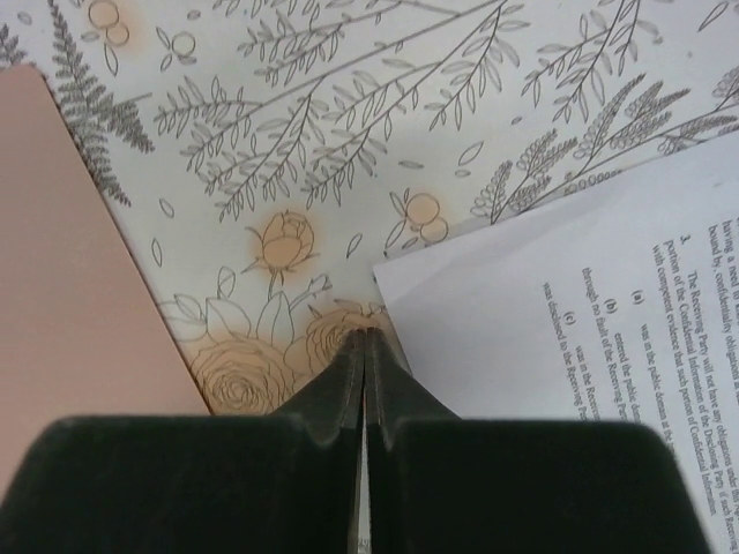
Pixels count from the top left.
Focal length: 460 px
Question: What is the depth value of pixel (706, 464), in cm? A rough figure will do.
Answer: approximately 16 cm

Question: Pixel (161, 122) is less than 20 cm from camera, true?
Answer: yes

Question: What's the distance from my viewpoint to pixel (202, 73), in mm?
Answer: approximately 133 mm

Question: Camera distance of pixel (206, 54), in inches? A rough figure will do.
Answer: approximately 5 in

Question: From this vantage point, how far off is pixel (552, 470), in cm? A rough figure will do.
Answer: approximately 3 cm

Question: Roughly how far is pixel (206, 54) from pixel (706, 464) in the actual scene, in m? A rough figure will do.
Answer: approximately 0.22 m

